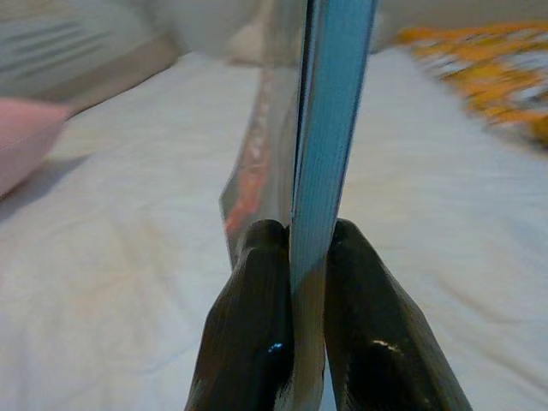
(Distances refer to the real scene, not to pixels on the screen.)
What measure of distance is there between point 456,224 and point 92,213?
1.374 feet

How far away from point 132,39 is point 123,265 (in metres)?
0.804

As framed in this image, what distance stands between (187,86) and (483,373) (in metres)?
0.872

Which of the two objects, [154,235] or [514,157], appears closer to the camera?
[154,235]

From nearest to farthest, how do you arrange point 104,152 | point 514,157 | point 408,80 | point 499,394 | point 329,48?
point 329,48, point 499,394, point 514,157, point 104,152, point 408,80

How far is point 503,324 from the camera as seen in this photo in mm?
262

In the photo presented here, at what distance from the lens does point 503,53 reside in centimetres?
84.2

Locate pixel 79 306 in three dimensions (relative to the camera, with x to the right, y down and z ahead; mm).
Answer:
(-167, 89, 304)

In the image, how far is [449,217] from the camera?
1.218ft

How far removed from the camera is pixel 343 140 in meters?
0.066

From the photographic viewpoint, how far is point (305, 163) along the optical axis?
0.223 feet

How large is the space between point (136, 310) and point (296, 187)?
0.889 ft

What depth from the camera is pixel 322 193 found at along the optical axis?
0.070 meters

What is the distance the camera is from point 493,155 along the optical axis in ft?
1.556

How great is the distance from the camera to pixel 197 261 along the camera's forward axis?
340mm

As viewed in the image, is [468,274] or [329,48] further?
[468,274]

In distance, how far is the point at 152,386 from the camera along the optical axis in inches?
9.57

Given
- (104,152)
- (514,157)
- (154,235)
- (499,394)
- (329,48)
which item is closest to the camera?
(329,48)

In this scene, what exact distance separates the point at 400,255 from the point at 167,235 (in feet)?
0.784

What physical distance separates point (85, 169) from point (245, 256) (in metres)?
0.559

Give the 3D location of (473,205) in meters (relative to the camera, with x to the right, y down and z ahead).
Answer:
(0.221, 0.002, 0.385)

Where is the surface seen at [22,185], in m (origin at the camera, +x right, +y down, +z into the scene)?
(-0.358, -0.027, 0.505)
